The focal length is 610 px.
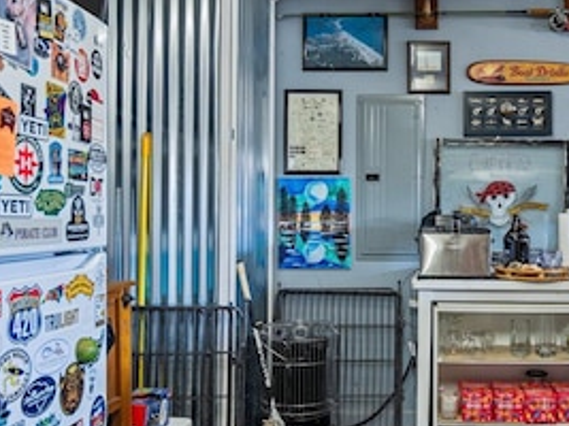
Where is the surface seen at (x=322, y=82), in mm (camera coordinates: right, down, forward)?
(240, -743, 3492)

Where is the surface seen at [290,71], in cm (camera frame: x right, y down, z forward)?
(6, -80, 353)

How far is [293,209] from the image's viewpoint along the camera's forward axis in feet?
11.5

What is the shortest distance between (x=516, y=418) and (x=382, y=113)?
5.82 feet

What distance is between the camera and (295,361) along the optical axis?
3.05 meters

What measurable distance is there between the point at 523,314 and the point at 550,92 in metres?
1.30

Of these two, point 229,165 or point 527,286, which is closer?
point 527,286

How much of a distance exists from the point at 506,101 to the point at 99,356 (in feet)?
8.32

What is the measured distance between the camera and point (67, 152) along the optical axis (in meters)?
1.45

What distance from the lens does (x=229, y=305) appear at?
291cm

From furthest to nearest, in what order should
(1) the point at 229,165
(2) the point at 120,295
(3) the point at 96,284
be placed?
1. (1) the point at 229,165
2. (2) the point at 120,295
3. (3) the point at 96,284

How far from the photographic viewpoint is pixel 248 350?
3.24 meters

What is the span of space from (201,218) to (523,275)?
152cm

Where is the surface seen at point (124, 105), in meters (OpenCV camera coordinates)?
(-0.70, -0.50, 3.10)

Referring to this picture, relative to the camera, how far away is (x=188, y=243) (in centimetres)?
305

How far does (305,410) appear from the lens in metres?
3.06

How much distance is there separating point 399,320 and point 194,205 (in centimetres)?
124

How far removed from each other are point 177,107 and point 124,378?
127 cm

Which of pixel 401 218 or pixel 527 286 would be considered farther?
pixel 401 218

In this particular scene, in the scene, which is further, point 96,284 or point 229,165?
point 229,165

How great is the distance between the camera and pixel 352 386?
3.42 m

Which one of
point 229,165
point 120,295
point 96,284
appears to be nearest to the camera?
point 96,284

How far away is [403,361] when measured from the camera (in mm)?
3339
